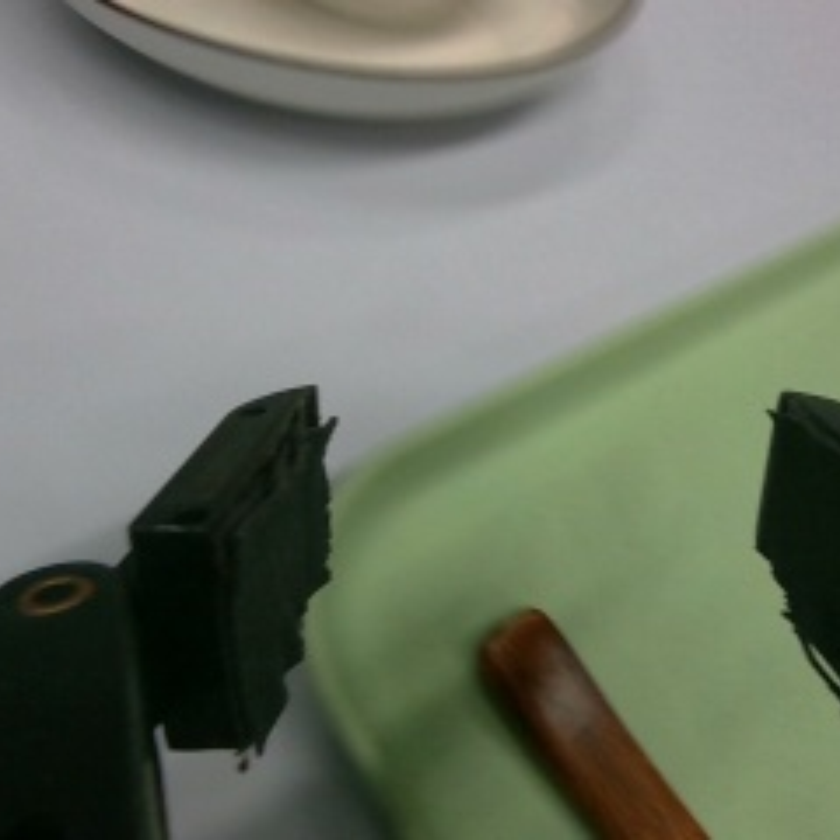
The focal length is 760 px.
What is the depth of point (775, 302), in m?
0.20
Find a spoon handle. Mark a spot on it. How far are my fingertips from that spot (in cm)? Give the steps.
Where the fingertips would meet: at (541, 471), depth ≈ 11.4 cm
Spoon handle: at (614, 782), depth ≈ 12.0 cm
Forward = object depth − fingertip depth = 12.0 − 11.4 = 0.6 cm
Right of the fingertips ≈ 1.2 cm
Down from the fingertips ≈ 5.0 cm
Total distance = √(forward² + right² + down²) = √(0.6² + 1.2² + 5.0²) = 5.2 cm
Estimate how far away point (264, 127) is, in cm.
20.1
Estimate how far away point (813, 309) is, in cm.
20.1
